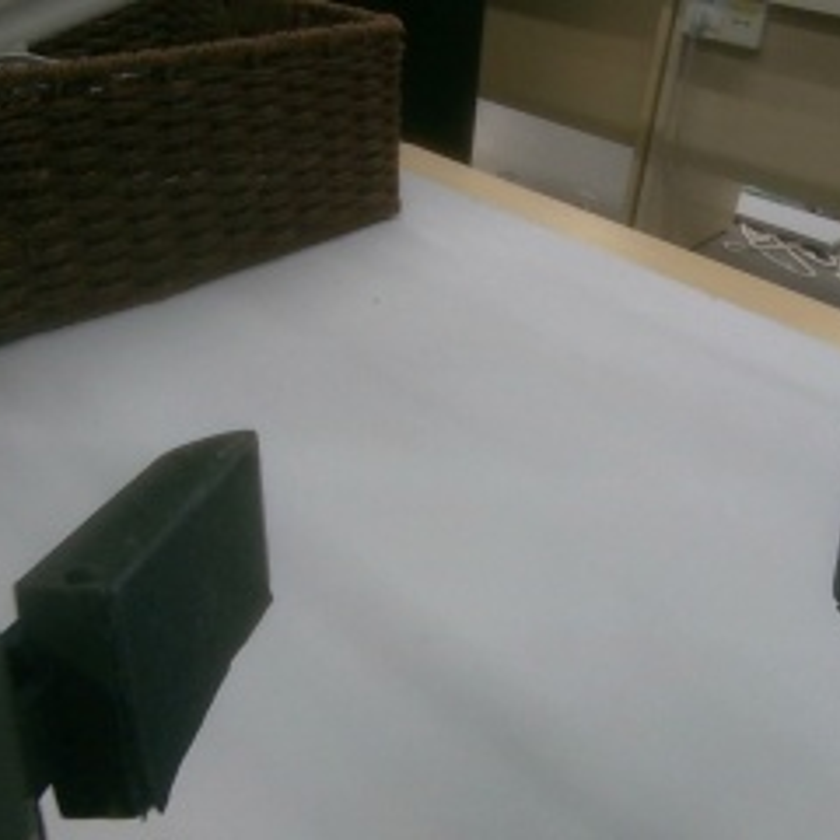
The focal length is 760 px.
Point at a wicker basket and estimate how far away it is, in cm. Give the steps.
Position in the image: (64, 187)
Edges: (14, 66), (102, 314)
Span in the image = √((102 − 14)² + (314 − 66)²) = 263 px
True span ≈ 11.7 cm
Distance from the camera = focal length × true span / span in the image = 760 × 11.7 / 263 = 33.8 cm
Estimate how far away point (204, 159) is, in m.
0.396
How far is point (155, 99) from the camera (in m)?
0.365
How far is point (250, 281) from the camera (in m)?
0.435
